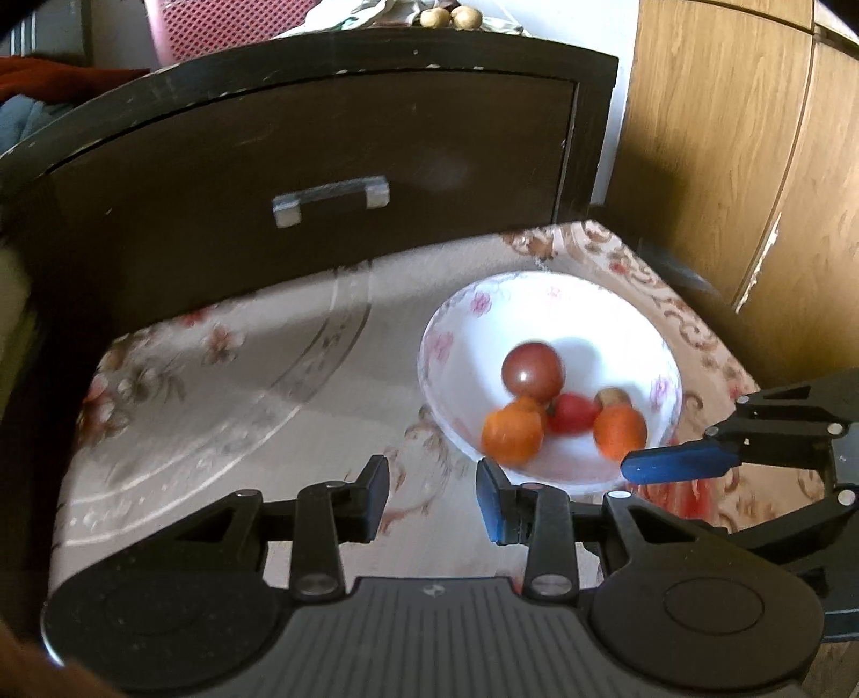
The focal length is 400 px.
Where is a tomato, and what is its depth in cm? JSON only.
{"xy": [574, 413], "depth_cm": 23.3}
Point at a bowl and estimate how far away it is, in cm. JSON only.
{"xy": [606, 345], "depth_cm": 29.3}
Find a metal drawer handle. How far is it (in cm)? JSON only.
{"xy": [288, 204], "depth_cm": 27.0}
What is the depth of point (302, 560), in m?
0.068
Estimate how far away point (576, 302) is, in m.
0.306
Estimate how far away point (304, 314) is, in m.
0.322
